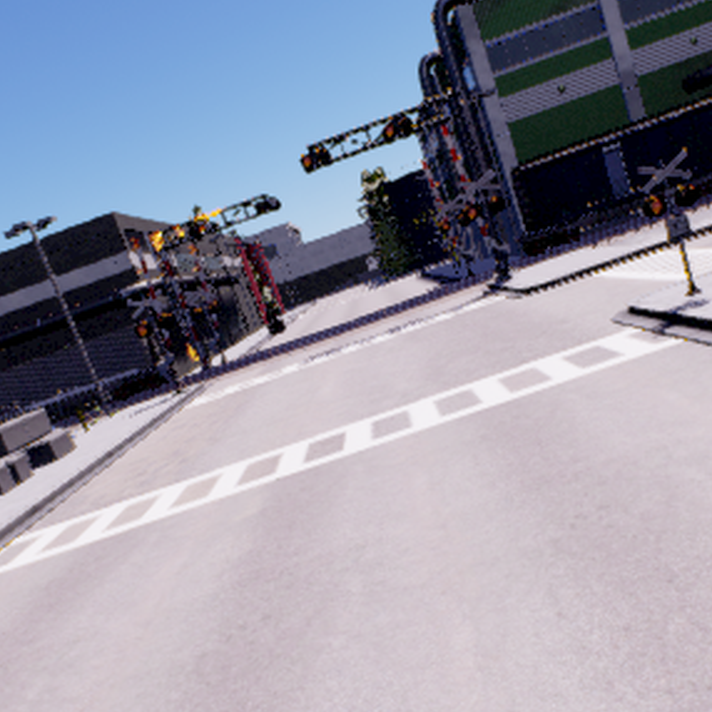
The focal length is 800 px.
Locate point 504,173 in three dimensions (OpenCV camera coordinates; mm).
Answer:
(9049, -10788, 49442)

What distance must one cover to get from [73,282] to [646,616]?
163 ft

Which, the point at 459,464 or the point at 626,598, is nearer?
the point at 626,598

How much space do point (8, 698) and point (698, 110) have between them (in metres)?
45.1

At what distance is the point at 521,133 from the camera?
4935 cm

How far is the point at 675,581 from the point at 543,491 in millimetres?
3069

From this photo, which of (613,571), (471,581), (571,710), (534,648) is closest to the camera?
(571,710)

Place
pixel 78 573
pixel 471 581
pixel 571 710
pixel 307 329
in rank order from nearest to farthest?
pixel 571 710
pixel 471 581
pixel 78 573
pixel 307 329

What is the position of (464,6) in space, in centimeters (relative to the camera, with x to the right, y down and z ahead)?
(637, -1996, 4845)

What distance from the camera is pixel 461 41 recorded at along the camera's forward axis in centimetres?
5069

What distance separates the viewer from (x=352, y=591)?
8.24m

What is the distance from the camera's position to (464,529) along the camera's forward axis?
8910 mm

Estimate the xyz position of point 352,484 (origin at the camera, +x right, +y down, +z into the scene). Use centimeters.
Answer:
(-4, 209, 1253)

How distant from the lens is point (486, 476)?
1052cm

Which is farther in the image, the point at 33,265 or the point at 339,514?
the point at 33,265

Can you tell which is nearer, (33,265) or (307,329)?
(33,265)

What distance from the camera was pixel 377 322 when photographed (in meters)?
41.9

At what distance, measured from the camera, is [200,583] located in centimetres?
1023

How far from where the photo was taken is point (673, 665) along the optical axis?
5096 millimetres

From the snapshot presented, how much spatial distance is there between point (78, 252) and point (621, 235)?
32.1 m

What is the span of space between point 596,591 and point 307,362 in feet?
96.9

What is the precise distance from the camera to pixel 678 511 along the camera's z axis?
7.43 metres

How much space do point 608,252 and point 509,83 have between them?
19.0m
